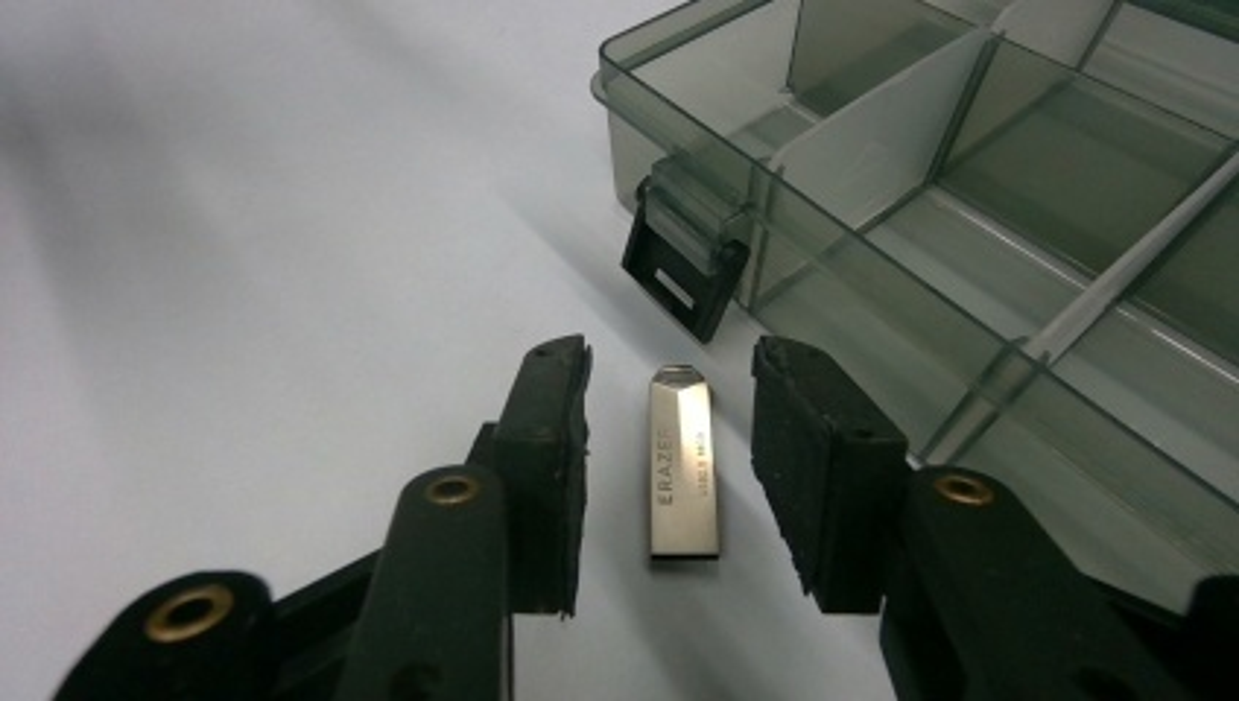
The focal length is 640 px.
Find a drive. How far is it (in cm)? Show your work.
Pixel: (682, 465)
Edges: (685, 366), (685, 556)
Apparent size = 556 − 366 = 190 px
Real size ≈ 3.7 cm
Depth = focal length × real size / apparent size = 640 × 3.7 / 190 = 12.5 cm
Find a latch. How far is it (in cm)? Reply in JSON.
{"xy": [682, 267], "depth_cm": 12.7}
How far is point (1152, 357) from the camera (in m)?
0.13
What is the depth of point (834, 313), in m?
0.11
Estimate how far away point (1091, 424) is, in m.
0.08
